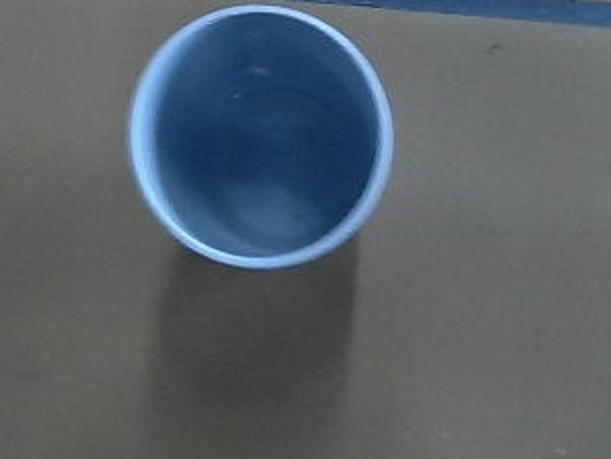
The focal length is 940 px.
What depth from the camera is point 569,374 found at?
1.222ft

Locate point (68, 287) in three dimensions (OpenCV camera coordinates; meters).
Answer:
(-0.097, 0.024, 0.384)

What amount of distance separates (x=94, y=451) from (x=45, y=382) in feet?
0.11

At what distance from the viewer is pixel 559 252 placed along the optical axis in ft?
1.23

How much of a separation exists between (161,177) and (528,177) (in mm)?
154

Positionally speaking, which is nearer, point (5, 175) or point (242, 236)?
point (242, 236)

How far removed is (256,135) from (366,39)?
6.1cm

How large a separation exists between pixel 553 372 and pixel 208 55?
7.12 inches

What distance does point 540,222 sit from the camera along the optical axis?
1.233ft

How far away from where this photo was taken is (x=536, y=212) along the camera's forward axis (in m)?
0.38

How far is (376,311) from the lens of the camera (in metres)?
0.38

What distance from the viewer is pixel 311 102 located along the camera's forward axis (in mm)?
368

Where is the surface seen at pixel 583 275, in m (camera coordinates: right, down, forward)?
(0.108, 0.017, 0.374)

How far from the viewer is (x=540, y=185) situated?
376 millimetres

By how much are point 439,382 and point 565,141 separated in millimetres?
107

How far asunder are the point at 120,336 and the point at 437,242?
133 millimetres

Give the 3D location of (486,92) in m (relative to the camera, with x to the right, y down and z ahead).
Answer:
(0.073, -0.055, 0.379)

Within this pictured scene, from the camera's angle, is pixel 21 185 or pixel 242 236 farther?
pixel 21 185

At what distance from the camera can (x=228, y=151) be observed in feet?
1.22

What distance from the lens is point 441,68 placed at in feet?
1.25
